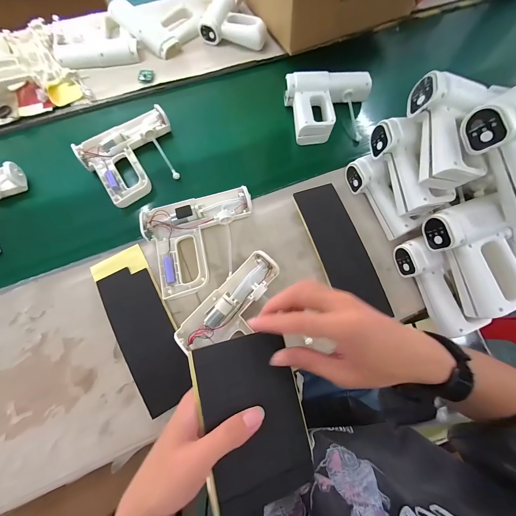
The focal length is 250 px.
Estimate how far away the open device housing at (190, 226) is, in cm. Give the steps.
Edges: (140, 232), (252, 207)
True size ≈ 22.1 cm
Size in pixels = √((252 − 140)² + (232 − 207)²) = 115 px
Depth = focal length × true size / size in pixels = 250 × 22.1 / 115 = 48.0 cm
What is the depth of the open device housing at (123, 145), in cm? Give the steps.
Edges: (79, 161), (168, 118)
True size ≈ 22.5 cm
Size in pixels = √((168 − 79)² + (161 − 118)²) = 99 px
Depth = focal length × true size / size in pixels = 250 × 22.5 / 99 = 56.8 cm
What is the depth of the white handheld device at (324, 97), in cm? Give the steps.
Edges: (284, 96), (368, 96)
True size ≈ 20.4 cm
Size in pixels = 368 − 284 = 84 px
Depth = focal length × true size / size in pixels = 250 × 20.4 / 84 = 60.7 cm
